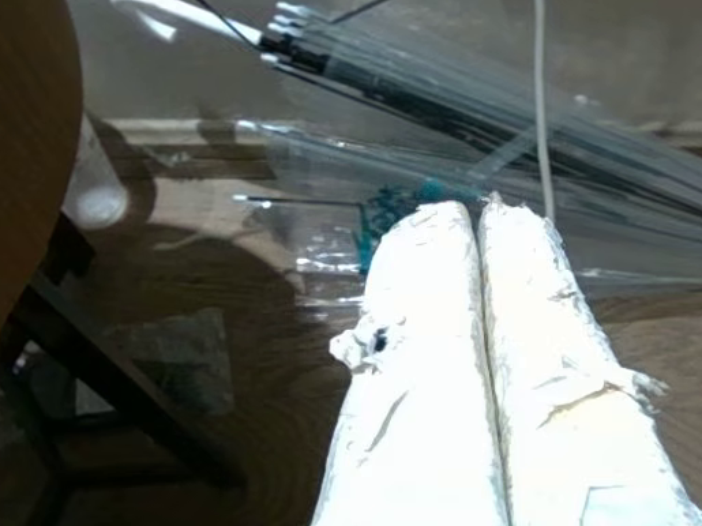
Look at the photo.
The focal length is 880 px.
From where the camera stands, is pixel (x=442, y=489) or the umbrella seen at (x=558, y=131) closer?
Pixel (x=442, y=489)

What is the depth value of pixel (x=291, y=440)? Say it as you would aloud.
Seventy-seven centimetres

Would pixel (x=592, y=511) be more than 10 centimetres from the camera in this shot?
No

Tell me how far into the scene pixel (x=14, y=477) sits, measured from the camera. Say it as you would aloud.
Seventy-eight centimetres

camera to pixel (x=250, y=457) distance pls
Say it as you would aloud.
Seventy-seven centimetres

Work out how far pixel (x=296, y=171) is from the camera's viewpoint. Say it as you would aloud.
Eighty-three centimetres

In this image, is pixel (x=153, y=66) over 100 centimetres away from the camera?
No

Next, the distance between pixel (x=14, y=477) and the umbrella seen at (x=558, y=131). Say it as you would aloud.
Fifty-five centimetres

